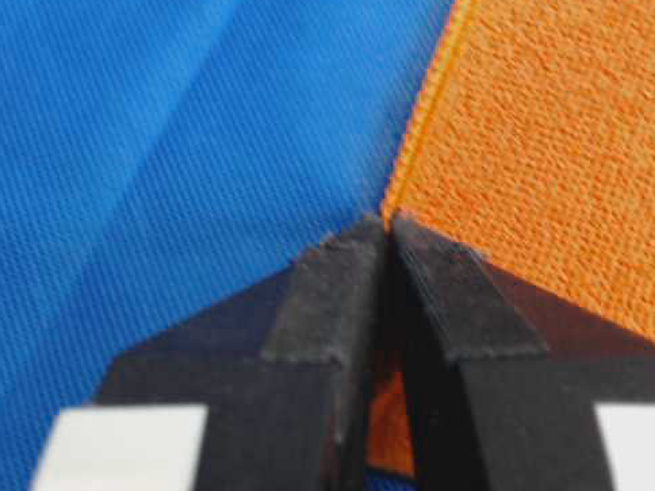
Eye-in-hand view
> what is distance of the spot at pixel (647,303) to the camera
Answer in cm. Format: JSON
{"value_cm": 15.7}
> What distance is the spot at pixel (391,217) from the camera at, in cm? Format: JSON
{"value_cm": 15.7}
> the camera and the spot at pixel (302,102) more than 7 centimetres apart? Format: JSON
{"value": true}
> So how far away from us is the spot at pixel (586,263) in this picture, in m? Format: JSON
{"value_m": 0.159}
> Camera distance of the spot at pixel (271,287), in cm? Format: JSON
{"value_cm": 11.3}
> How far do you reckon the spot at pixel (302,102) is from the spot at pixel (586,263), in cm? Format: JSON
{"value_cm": 6.1}
